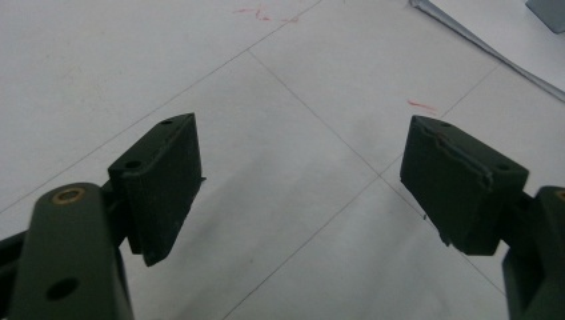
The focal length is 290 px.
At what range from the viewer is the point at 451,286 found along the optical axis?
10.6cm

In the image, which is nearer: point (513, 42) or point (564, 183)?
point (564, 183)

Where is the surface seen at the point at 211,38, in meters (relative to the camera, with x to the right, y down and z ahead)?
(-0.037, -0.065, 0.154)

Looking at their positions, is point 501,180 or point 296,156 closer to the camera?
point 501,180

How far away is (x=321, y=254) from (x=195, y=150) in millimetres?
61

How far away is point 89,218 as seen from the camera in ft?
0.204

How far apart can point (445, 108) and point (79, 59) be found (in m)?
0.186

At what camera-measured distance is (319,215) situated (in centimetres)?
11.7

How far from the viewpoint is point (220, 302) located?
104mm

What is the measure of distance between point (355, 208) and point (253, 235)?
0.042m

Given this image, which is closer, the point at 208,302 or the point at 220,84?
the point at 208,302

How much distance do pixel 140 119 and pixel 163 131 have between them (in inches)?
2.29

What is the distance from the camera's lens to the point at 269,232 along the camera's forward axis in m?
0.114

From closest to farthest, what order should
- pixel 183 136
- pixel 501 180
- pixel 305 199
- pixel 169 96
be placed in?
1. pixel 501 180
2. pixel 183 136
3. pixel 305 199
4. pixel 169 96

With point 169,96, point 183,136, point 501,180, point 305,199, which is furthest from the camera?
point 169,96

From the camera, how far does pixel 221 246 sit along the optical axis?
4.42 inches

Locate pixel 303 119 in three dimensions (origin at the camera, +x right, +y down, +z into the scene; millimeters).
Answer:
(10, -19, 134)

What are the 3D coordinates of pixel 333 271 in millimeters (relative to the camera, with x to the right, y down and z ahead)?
(20, 42, 108)

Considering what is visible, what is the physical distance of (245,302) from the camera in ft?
0.343

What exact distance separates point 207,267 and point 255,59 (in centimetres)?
10.1

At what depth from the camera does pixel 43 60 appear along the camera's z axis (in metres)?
0.149

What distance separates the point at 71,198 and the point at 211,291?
0.060 meters

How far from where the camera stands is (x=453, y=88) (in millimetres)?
140
